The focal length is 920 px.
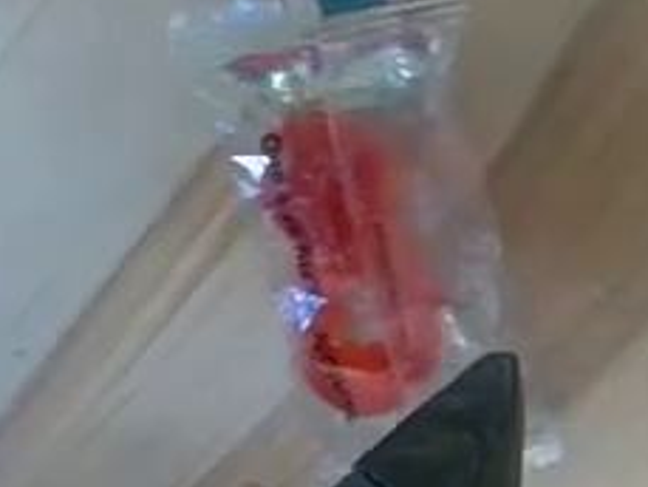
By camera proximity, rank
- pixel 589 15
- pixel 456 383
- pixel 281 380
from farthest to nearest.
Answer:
pixel 281 380 → pixel 589 15 → pixel 456 383

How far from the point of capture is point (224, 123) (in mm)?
136

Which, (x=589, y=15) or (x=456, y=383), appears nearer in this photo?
(x=456, y=383)

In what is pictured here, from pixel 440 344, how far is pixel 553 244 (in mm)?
22

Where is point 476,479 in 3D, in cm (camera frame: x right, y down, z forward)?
(1.2, 1.9, 7.2)

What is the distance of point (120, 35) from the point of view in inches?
5.28

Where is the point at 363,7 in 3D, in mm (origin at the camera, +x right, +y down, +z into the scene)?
(6, -32, 128)

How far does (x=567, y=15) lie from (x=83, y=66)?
0.220 ft

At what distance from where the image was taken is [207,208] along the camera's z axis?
0.458 feet

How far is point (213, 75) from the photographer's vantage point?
0.134m

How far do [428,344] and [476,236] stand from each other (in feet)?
0.057

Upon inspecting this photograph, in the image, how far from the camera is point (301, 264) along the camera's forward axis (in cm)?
13.2

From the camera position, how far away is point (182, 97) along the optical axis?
13.5cm

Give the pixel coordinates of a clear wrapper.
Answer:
(357, 250)

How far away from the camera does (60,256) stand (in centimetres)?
14.5

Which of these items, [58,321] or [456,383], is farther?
[58,321]

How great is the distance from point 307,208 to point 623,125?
4.7cm

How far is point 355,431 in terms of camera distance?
14.7 centimetres
